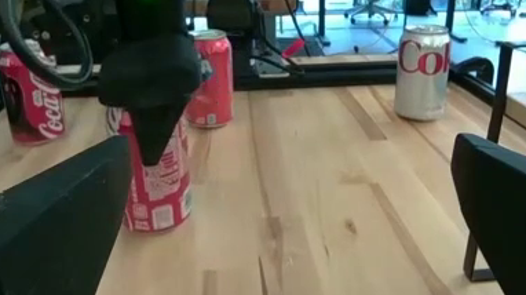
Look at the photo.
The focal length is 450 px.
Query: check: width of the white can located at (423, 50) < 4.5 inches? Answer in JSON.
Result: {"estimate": true}
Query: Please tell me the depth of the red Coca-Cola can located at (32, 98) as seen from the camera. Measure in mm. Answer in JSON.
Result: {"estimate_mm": 587}
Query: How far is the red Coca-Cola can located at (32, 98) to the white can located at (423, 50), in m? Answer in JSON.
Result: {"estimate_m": 0.524}
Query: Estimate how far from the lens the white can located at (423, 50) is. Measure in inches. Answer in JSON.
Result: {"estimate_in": 23.4}
